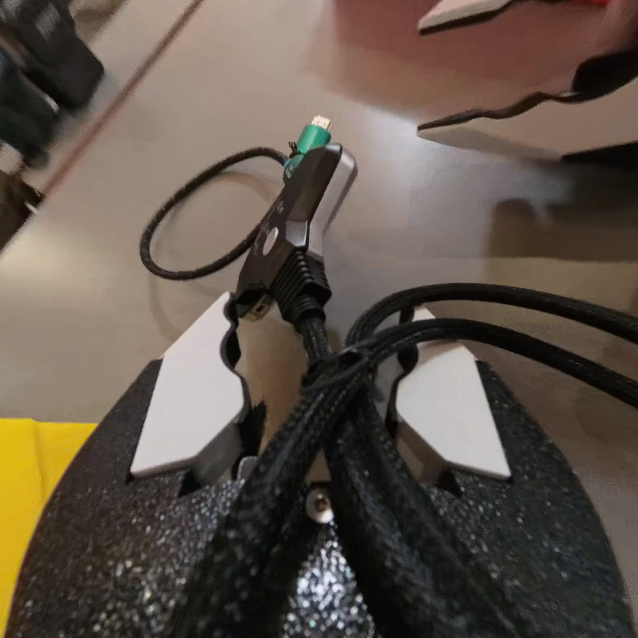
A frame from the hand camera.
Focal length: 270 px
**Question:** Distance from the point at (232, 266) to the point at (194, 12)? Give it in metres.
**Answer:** 0.392 metres

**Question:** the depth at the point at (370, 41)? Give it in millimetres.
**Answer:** 242 millimetres

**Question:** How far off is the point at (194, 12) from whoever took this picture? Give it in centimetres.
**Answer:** 34.6 centimetres

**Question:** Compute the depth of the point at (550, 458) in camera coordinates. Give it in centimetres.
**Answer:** 6.1 centimetres

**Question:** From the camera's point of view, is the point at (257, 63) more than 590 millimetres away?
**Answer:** no

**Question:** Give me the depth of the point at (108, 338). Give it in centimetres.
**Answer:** 22.1 centimetres

